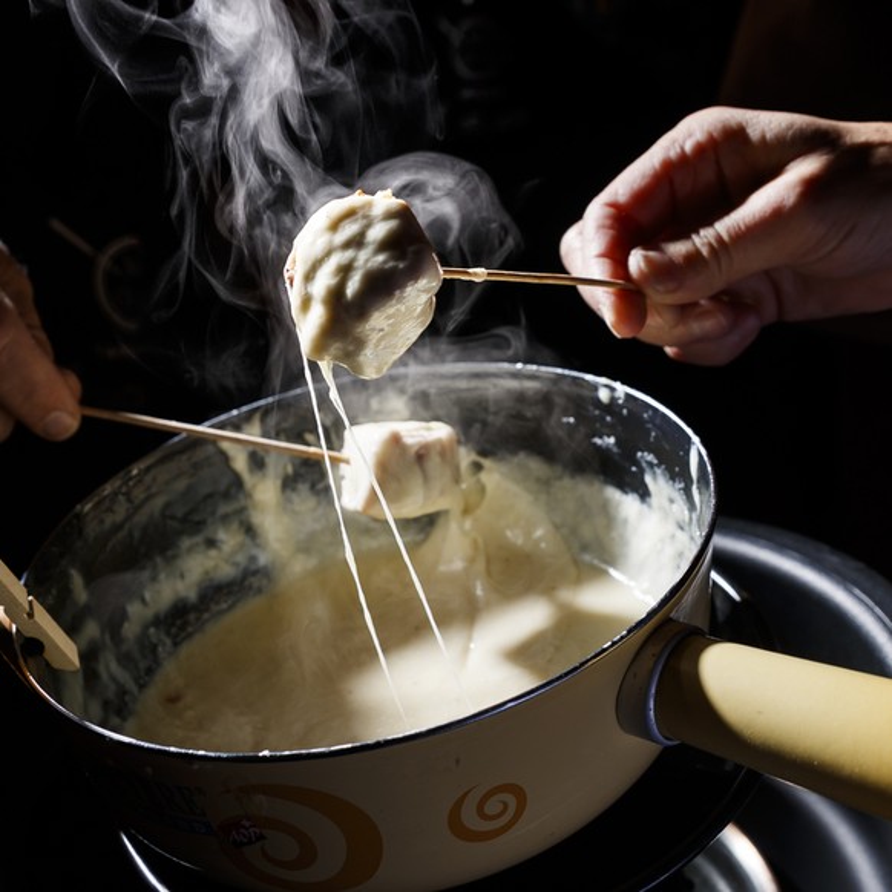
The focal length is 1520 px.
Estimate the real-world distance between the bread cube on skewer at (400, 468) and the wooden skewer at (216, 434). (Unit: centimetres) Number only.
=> 6.2
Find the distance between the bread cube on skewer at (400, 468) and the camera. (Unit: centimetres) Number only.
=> 50.1
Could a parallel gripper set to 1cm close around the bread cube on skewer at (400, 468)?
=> no
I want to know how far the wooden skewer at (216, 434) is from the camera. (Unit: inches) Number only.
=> 19.7
